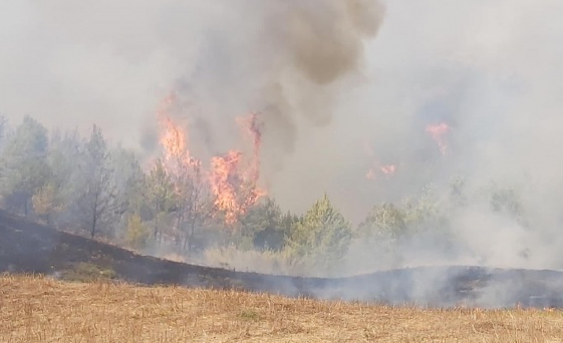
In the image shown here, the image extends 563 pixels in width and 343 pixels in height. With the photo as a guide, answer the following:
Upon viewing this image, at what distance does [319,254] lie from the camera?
63778 millimetres

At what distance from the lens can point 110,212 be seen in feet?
217

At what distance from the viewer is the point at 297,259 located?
2553 inches

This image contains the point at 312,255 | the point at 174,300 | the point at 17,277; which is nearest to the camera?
the point at 174,300

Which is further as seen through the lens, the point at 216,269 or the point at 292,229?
the point at 292,229

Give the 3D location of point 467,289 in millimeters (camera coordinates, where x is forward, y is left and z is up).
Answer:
(41690, -14241, -9049)

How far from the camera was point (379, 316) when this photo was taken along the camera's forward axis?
20.6 m

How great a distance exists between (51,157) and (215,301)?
4567cm

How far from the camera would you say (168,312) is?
18.8 m

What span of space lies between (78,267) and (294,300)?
69.2 ft

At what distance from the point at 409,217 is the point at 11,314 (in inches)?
2252

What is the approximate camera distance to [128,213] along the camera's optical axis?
233 feet

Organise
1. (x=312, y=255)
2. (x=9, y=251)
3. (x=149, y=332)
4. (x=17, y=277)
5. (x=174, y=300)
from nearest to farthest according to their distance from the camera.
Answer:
(x=149, y=332)
(x=174, y=300)
(x=17, y=277)
(x=9, y=251)
(x=312, y=255)

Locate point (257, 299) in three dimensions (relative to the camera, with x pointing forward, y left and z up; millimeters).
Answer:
(22181, 966, -5163)

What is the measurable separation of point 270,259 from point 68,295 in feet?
151

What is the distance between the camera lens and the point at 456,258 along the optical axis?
63.4 meters

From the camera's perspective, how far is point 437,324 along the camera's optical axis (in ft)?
61.8

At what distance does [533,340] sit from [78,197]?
5710 centimetres

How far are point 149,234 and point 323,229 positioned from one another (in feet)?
66.7

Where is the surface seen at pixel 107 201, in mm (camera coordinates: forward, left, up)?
(61712, 19173, -3301)

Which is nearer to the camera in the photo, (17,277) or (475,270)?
(17,277)

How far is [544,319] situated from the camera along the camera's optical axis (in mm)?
20088

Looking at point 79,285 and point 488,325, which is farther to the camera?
point 79,285
